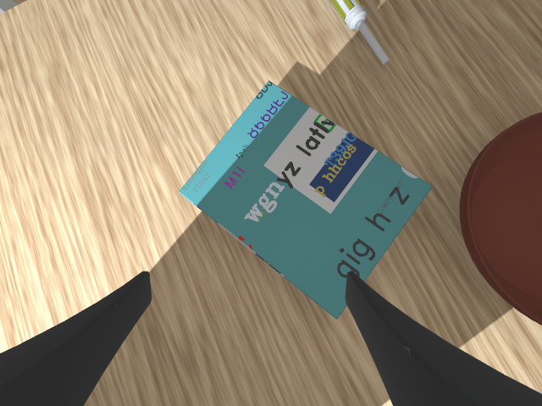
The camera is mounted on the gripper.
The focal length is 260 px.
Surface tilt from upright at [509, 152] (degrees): 57 deg
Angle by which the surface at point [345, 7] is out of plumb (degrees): 38 deg
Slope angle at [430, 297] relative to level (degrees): 0 deg
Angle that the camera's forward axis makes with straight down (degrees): 11 deg
